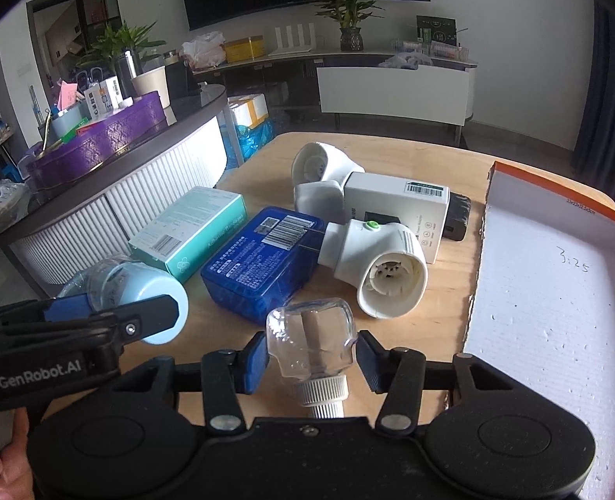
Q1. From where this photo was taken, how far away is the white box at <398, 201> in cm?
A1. 19.3

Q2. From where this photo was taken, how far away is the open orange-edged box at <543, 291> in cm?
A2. 17.4

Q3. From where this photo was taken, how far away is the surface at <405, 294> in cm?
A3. 18.1

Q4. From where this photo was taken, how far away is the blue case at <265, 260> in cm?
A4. 19.1

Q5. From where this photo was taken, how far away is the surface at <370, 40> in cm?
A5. 115.5

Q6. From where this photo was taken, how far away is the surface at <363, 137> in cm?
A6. 40.7

